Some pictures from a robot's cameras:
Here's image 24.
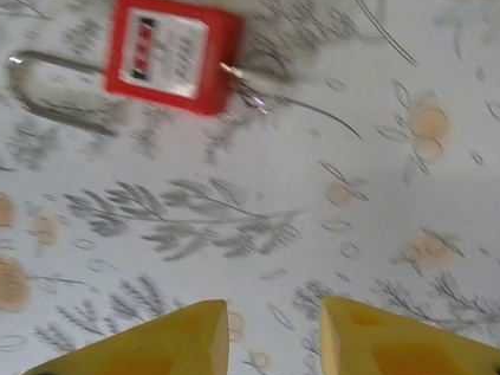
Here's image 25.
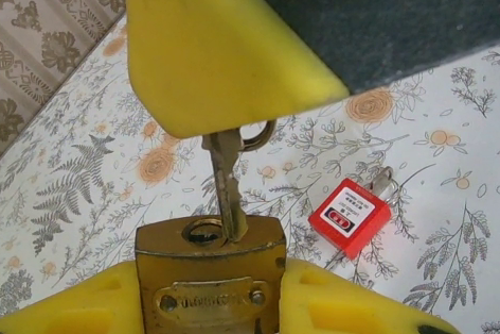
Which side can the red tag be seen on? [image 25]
right
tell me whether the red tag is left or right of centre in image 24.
left
